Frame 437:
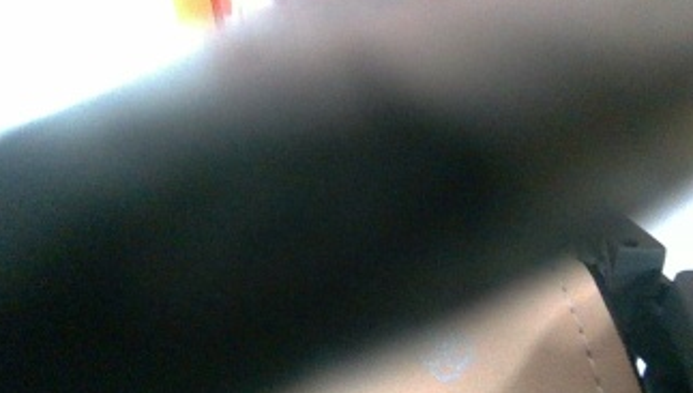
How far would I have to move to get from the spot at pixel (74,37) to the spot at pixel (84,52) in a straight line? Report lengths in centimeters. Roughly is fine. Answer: The distance of the spot at pixel (74,37) from the spot at pixel (84,52) is about 1 centimetre.
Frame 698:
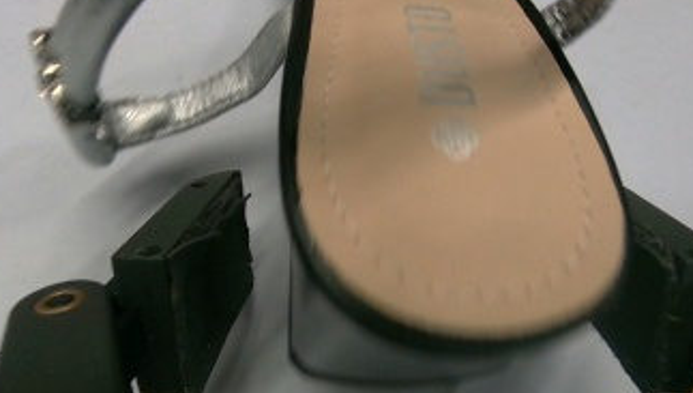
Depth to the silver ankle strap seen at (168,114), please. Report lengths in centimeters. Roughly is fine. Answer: The range from the camera to the silver ankle strap seen at (168,114) is 11 centimetres.
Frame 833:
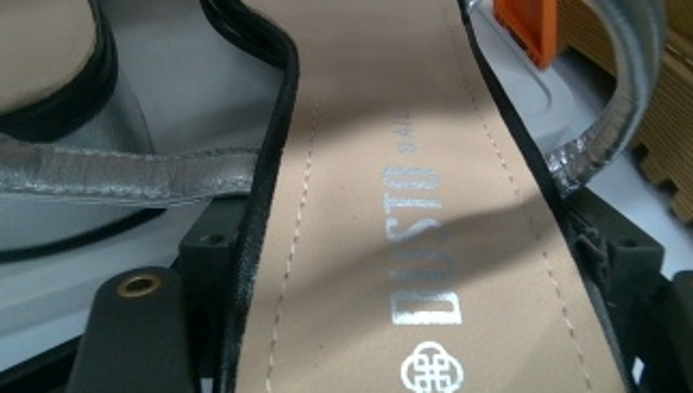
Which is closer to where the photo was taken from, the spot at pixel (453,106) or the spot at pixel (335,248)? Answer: Measured from the camera, the closer of the spot at pixel (453,106) and the spot at pixel (335,248) is the spot at pixel (335,248).
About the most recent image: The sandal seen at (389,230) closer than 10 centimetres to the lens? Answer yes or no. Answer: yes
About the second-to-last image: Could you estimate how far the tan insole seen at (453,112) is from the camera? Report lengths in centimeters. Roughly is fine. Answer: Seen from the camera, the tan insole seen at (453,112) lies at a depth of 7 centimetres.
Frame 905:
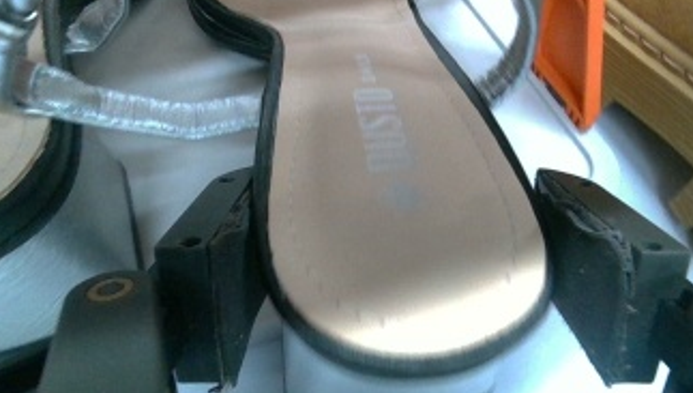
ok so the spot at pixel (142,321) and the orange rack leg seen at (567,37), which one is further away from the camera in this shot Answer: When the spot at pixel (142,321) and the orange rack leg seen at (567,37) are compared by camera distance, the farther is the orange rack leg seen at (567,37).
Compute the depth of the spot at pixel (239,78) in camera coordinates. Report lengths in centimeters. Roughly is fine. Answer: Seen from the camera, the spot at pixel (239,78) lies at a depth of 17 centimetres.
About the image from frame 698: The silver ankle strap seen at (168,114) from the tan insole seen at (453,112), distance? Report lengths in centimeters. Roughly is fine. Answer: A straight line from the silver ankle strap seen at (168,114) to the tan insole seen at (453,112) would be 7 centimetres long.
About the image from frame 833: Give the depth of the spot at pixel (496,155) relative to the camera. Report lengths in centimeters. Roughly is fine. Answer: The z-distance from the camera to the spot at pixel (496,155) is 9 centimetres.
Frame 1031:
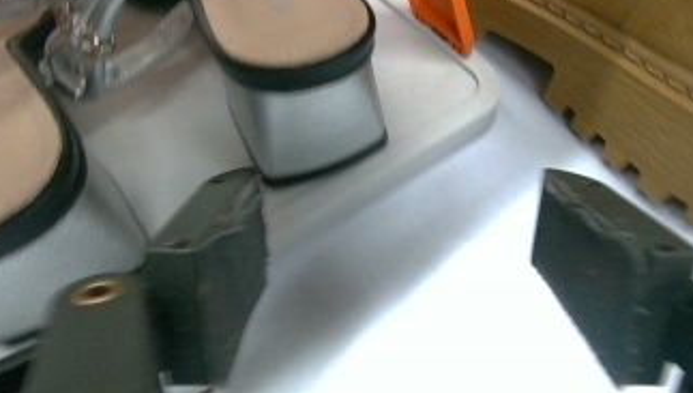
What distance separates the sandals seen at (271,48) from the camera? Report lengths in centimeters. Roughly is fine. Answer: The sandals seen at (271,48) are at a depth of 14 centimetres.
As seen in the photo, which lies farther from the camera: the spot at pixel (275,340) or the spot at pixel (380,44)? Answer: Between the spot at pixel (275,340) and the spot at pixel (380,44), the one lying at greater depth is the spot at pixel (380,44).
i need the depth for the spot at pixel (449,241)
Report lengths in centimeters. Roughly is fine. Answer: In this image, the depth of the spot at pixel (449,241) is roughly 17 centimetres.
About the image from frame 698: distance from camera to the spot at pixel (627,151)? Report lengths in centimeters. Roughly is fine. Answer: The estimated depth of the spot at pixel (627,151) from the camera is 14 centimetres.
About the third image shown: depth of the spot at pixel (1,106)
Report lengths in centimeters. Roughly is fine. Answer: The range from the camera to the spot at pixel (1,106) is 9 centimetres.
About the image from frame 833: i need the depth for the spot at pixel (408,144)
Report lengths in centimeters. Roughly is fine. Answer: The distance between the lens and the spot at pixel (408,144) is 9 centimetres.
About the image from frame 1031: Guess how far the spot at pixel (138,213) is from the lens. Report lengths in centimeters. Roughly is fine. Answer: Relative to the camera, the spot at pixel (138,213) sits at a depth of 17 centimetres.
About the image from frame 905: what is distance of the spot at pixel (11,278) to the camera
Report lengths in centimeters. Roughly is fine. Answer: The estimated depth of the spot at pixel (11,278) from the camera is 10 centimetres.
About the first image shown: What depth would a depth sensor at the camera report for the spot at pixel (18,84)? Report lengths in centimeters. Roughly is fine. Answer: The estimated depth of the spot at pixel (18,84) from the camera is 16 centimetres.
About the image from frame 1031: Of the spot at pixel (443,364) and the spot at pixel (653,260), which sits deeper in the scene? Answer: Between the spot at pixel (443,364) and the spot at pixel (653,260), the greater distance from the camera belongs to the spot at pixel (443,364).
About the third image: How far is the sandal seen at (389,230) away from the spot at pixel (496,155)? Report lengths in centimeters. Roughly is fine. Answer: Measured in 3D, the distance from the sandal seen at (389,230) to the spot at pixel (496,155) is 3 centimetres.
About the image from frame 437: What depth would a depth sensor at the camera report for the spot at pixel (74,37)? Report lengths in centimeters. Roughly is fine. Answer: The spot at pixel (74,37) is at a depth of 18 centimetres.
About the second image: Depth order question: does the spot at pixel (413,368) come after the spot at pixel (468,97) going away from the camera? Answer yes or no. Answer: yes
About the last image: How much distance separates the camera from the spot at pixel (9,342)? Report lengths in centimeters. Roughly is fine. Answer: The photo places the spot at pixel (9,342) at a depth of 14 centimetres.
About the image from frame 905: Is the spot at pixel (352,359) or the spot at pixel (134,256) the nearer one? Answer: When the spot at pixel (352,359) and the spot at pixel (134,256) are compared by distance to the camera, the closer is the spot at pixel (352,359).
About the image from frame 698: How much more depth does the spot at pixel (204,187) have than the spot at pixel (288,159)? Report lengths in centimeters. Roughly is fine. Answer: The distance from the camera to the spot at pixel (204,187) exceeds that to the spot at pixel (288,159) by 2 centimetres.
